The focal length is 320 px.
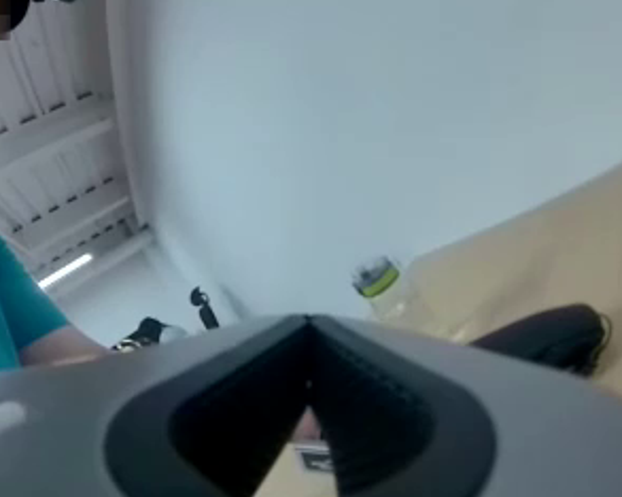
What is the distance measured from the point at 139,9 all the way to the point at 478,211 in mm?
1576

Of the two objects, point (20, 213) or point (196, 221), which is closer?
point (196, 221)

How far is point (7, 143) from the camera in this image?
164.4 centimetres

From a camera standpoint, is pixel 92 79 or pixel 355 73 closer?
pixel 355 73

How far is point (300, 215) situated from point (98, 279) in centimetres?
441.9

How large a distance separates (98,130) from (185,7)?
1650 mm

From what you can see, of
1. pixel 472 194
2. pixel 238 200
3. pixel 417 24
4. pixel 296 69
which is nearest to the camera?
pixel 417 24

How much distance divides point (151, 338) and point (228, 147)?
2.05 metres

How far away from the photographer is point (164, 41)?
1.10m

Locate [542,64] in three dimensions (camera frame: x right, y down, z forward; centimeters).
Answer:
(36.6, -26.4, 38.2)

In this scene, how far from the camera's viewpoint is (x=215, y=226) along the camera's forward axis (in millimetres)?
1935

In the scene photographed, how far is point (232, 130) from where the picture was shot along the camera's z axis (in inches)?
44.70

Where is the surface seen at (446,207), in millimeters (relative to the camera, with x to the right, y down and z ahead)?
(303, -83, 686)

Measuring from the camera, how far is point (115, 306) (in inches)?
171.87

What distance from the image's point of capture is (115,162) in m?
3.08

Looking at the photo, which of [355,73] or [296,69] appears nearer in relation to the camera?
[355,73]

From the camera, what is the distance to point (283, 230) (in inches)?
52.00

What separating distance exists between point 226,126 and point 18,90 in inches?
63.25

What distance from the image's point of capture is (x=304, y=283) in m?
1.49

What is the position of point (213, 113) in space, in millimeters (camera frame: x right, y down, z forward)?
(-392, -522, 1163)

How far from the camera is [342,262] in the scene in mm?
1148

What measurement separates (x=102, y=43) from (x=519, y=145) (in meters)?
2.18

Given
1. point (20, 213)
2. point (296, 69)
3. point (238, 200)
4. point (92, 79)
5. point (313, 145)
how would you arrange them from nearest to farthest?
point (296, 69) → point (313, 145) → point (238, 200) → point (92, 79) → point (20, 213)
